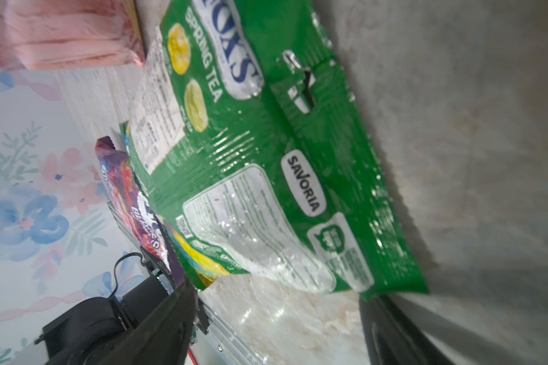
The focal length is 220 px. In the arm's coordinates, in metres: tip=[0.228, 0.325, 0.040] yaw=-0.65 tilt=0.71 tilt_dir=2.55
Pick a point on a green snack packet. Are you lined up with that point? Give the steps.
Green snack packet: at (253, 157)
Where the gripper would land, going straight down: (283, 284)
Error right in the image ≈ -0.013 m
Error up in the image ≈ 0.055 m
Image right, in the arm's axes = (cos(yaw), sin(yaw)) = (cos(-0.65), sin(-0.65)) = (0.796, -0.605)
Image up, in the arm's axes = (-sin(yaw), cos(yaw)) = (0.605, 0.796)
Move = error right × image right + error up × image up = -0.013 × (0.796, -0.605) + 0.055 × (0.605, 0.796) = (0.023, 0.052) m
Target = tip + move = (0.228, 0.325) + (0.023, 0.052) = (0.251, 0.377) m
Distance to move = √(0.023² + 0.052²) = 0.057 m
Lined up (within 0.02 m)? 0.057 ≥ 0.02, so no
